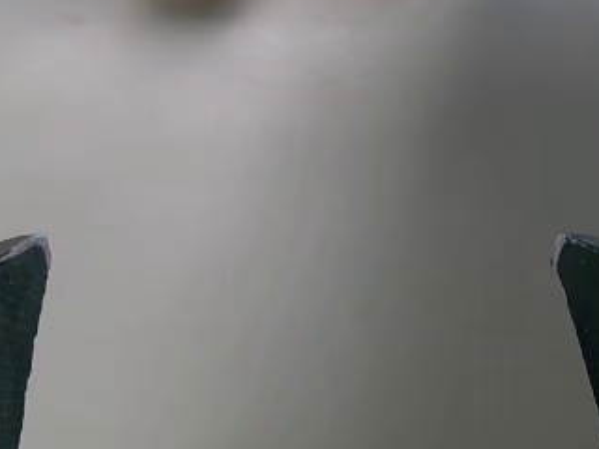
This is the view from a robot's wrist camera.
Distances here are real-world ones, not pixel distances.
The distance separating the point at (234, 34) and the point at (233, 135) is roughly 1.8 in.
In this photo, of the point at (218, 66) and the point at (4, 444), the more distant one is the point at (218, 66).
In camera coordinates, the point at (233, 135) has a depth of 7.6 in.
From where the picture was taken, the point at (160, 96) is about 7.9 in away.
